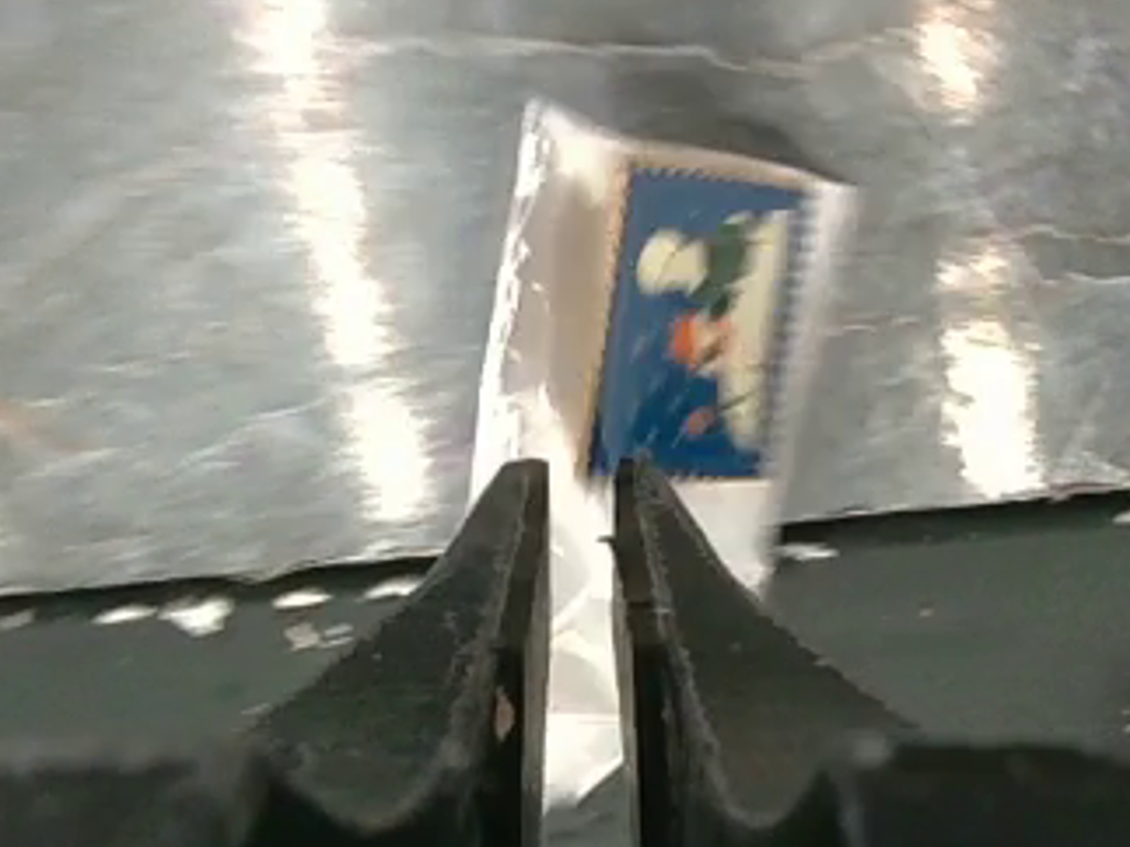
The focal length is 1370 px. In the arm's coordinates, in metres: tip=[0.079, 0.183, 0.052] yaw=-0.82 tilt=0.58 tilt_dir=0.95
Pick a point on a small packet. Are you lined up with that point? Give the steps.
Small packet: at (662, 281)
Where the gripper would land: (595, 452)
Gap right in the picture ≈ 0.007 m
Gap up in the picture ≈ 0.018 m
Picture right, in the arm's axes = (cos(yaw), sin(yaw)) = (cos(-0.82), sin(-0.82)) = (0.682, -0.731)
Picture up, in the arm's axes = (-sin(yaw), cos(yaw)) = (0.731, 0.682)
Move = gap right × picture right + gap up × picture up = 0.007 × (0.682, -0.731) + 0.018 × (0.731, 0.682) = (0.018, 0.007) m
Target = tip + move = (0.079, 0.183) + (0.018, 0.007) = (0.097, 0.190) m
Length of the move = √(0.018² + 0.007²) = 0.019 m
Lined up (within 0.02 m)? 0.019 < 0.02, so yes
